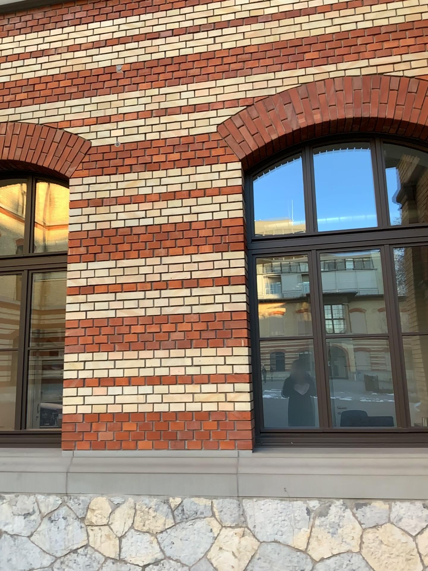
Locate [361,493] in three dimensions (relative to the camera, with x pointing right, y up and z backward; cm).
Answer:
(103, -149, -330)

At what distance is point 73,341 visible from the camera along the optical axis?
4.00 m

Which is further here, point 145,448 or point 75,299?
point 75,299

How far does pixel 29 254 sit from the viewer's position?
452cm

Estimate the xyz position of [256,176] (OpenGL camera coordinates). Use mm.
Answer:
(385, 918, -4215)

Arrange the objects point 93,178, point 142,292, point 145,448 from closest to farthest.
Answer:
point 145,448 → point 142,292 → point 93,178

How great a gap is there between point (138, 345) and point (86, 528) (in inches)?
56.1

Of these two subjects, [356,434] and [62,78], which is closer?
[356,434]

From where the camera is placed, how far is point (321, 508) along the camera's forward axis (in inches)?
131

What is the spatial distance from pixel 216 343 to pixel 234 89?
222cm

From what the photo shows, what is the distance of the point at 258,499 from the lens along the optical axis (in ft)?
11.2

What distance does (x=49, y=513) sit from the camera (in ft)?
12.0

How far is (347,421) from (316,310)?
0.91 metres

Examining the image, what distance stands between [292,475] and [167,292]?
5.55ft

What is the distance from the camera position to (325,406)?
3783 millimetres

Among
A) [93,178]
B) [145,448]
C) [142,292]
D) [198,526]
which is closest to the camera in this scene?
[198,526]

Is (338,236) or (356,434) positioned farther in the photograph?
(338,236)

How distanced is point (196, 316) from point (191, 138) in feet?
5.14

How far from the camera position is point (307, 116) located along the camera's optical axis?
13.0 ft

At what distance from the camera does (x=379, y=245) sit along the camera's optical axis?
12.8ft

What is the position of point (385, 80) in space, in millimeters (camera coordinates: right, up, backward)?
(1419, 1636, -3893)

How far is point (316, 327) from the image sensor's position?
12.8 feet

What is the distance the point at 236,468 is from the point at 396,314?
174 centimetres
